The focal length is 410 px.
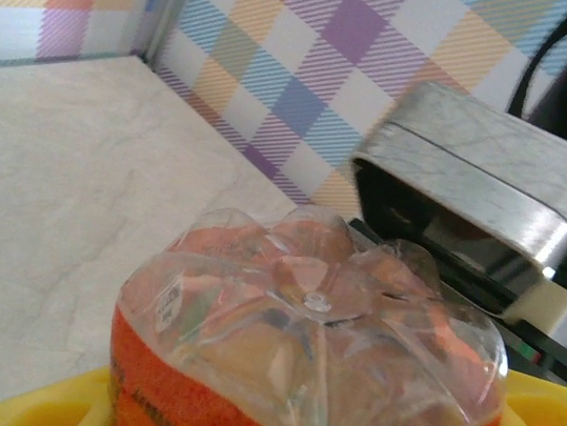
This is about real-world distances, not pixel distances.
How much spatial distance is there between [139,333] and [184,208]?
585mm

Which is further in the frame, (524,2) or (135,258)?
(524,2)

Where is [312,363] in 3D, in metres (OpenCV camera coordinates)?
(0.004, 0.022, 0.060)

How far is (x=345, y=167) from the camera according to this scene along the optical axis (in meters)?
0.812

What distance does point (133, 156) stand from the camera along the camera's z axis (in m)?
0.649

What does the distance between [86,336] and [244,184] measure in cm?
39.7

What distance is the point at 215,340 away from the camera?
62 mm

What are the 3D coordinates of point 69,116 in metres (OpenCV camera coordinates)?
(-0.324, -0.147, 0.631)

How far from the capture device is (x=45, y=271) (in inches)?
17.84

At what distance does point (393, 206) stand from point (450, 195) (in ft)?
0.065

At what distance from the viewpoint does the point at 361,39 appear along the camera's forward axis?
0.714 m

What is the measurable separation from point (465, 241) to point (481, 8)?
2.215 ft

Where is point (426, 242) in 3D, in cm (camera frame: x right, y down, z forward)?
(3.3, 0.7, 9.5)

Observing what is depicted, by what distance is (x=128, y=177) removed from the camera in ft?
2.013

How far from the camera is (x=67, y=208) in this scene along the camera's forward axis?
522 mm

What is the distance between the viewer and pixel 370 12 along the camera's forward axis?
0.691 meters

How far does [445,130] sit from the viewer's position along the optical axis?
2.95 inches

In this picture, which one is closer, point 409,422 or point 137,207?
point 409,422

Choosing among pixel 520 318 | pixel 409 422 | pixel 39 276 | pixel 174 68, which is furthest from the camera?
pixel 174 68

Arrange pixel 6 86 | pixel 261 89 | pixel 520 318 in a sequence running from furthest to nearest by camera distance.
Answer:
pixel 261 89 → pixel 6 86 → pixel 520 318

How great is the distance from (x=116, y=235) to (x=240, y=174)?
29.3 cm

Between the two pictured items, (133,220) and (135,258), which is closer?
(135,258)

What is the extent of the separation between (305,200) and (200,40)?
393 mm
